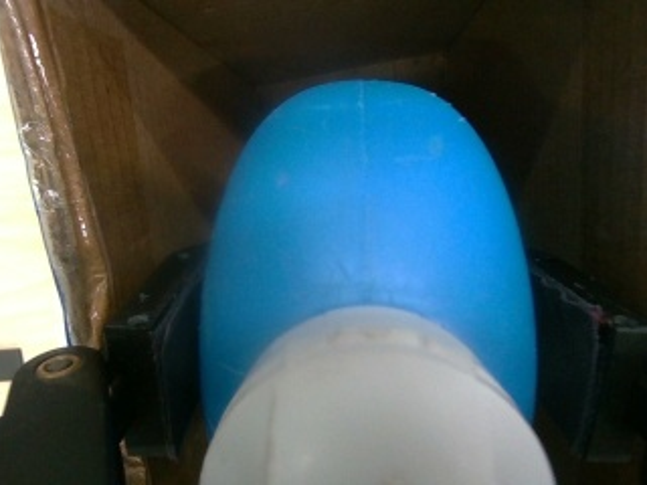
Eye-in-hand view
- Between the point at <526, 51> and the point at <33, 243>, how far is it in centimeters? Reply in plain English.
- Between the point at <33, 243> and the point at <526, 51>, the distance is 26.6 cm.
- Estimate the distance between the camera and the point at <615, 156>. Measure in centimeters. Reply in plain English.
- The depth of the point at <615, 156> is 8.4 cm.
- When you look at this picture and think about how far things are from the camera, which would you say is nearer, the point at <33, 243> or the point at <136, 112>? Reply in plain English.
- Out of the point at <33, 243> and the point at <136, 112>, closest to the camera is the point at <136, 112>.
